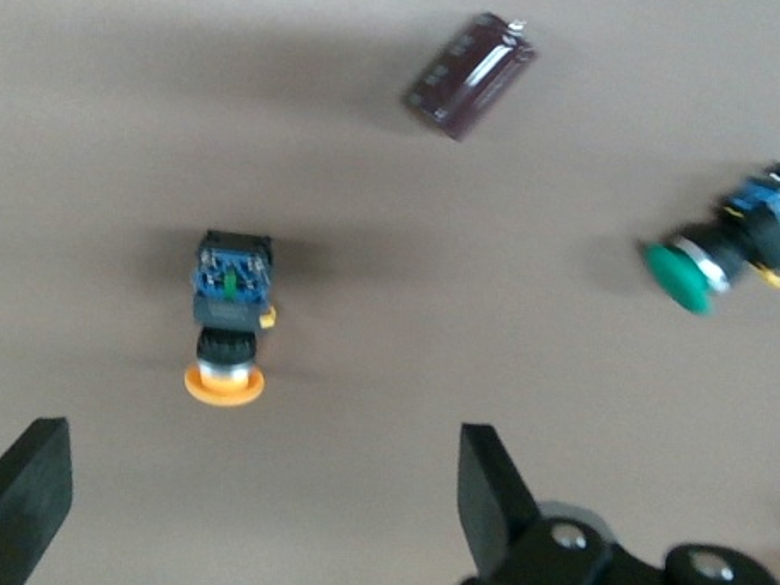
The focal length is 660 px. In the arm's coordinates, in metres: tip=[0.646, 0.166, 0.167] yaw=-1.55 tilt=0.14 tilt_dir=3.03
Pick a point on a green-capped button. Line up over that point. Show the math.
Green-capped button: at (738, 235)
Where the gripper would land: (294, 229)
Error right in the picture ~ 0.206 m
Error up in the picture ~ 0.003 m
Picture right, in the arm's axes = (cos(yaw), sin(yaw)) = (cos(-1.55), sin(-1.55)) = (0.021, -1.000)
Picture up, in the arm's axes = (-sin(yaw), cos(yaw)) = (1.000, 0.021)
Move = error right * picture right + error up * picture up = 0.206 * (0.021, -1.000) + 0.003 * (1.000, 0.021) = (0.007, -0.206) m
New position = tip + move = (0.646, 0.166) + (0.007, -0.206) = (0.653, -0.040) m
Length of the move = sqrt(0.007**2 + (-0.206)**2) = 0.206 m
Lined up before moving (within 0.02 m)? 0.206 >= 0.02, so no
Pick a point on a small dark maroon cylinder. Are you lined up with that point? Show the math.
Small dark maroon cylinder: at (467, 77)
Where the gripper would land: (294, 229)
Error right in the picture ~ 0.076 m
Error up in the picture ~ 0.075 m
Picture right, in the arm's axes = (cos(yaw), sin(yaw)) = (cos(-1.55), sin(-1.55)) = (0.021, -1.000)
Picture up, in the arm's axes = (-sin(yaw), cos(yaw)) = (1.000, 0.021)
Move = error right * picture right + error up * picture up = 0.076 * (0.021, -1.000) + 0.075 * (1.000, 0.021) = (0.077, -0.074) m
New position = tip + move = (0.646, 0.166) + (0.077, -0.074) = (0.723, 0.092) m
Length of the move = sqrt(0.077**2 + (-0.074)**2) = 0.107 m
Lined up (within 0.02 m)? 0.107 >= 0.02, so no
